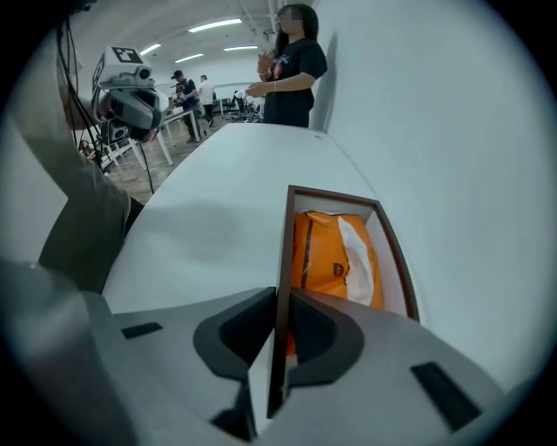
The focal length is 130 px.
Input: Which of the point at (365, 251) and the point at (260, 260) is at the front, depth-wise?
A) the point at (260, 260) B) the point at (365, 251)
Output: B) the point at (365, 251)
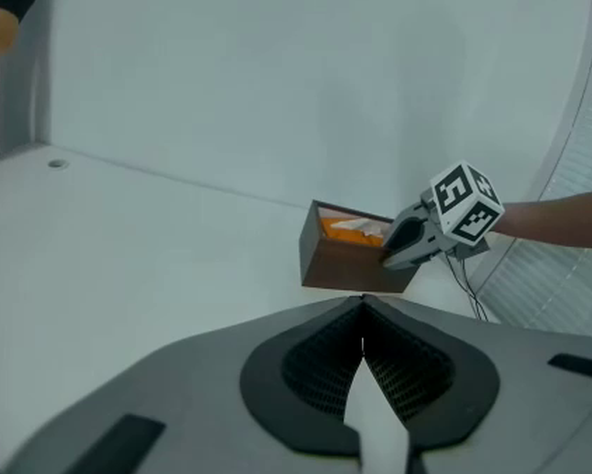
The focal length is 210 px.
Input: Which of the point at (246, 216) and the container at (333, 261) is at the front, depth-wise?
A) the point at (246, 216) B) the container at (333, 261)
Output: B) the container at (333, 261)
